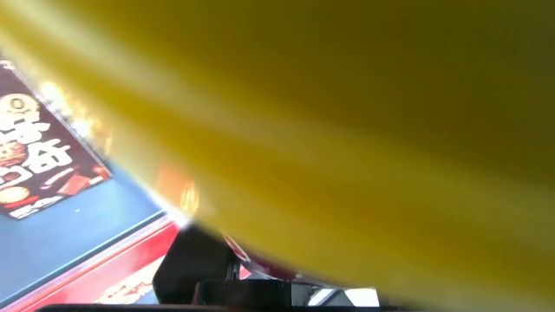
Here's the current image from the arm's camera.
Q: distance between the surface at x=96, y=230 and the brown box at x=35, y=156? Use inches. Just the number. 3
Distance from camera to the surface at x=96, y=230: does it exceed 6 inches? Yes.
What is the Euclidean distance between the surface at x=42, y=230 and the surface at x=65, y=177? Use inches. Just the number. 2
So how far away from us is the brown box at x=35, y=156 in this picture? Use inches. Just the number. 9
